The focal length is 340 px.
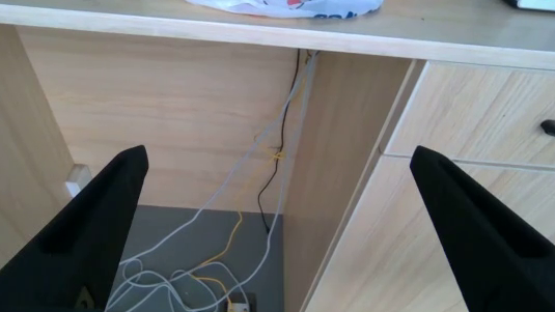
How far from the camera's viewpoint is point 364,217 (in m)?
0.518

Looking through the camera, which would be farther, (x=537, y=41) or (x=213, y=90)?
(x=213, y=90)

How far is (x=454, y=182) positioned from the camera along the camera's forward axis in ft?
0.360

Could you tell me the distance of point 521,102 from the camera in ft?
1.177

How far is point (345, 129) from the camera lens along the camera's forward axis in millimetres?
596

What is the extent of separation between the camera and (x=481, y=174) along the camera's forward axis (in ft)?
1.388

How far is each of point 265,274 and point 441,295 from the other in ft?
2.024

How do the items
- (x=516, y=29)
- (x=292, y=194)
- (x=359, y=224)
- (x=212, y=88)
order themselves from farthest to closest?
1. (x=292, y=194)
2. (x=212, y=88)
3. (x=359, y=224)
4. (x=516, y=29)

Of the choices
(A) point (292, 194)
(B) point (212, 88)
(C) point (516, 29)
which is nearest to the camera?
(C) point (516, 29)

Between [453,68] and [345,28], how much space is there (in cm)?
11.8

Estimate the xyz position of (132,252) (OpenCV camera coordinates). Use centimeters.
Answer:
(-51.2, 34.1, 117.8)

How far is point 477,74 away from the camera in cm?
34.6

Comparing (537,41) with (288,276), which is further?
(288,276)

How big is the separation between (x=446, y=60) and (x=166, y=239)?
1119 millimetres

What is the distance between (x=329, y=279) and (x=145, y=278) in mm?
731

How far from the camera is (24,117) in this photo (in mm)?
878

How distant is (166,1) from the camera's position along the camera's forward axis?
290 millimetres

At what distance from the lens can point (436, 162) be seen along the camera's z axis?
0.392 ft

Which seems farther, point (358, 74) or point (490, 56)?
point (358, 74)

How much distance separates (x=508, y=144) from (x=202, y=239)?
3.398ft

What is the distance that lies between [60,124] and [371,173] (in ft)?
3.265

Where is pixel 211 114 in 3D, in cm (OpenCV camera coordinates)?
(-19.5, -12.1, 101.3)

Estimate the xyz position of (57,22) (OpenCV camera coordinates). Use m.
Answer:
(-0.177, -0.108, 0.271)
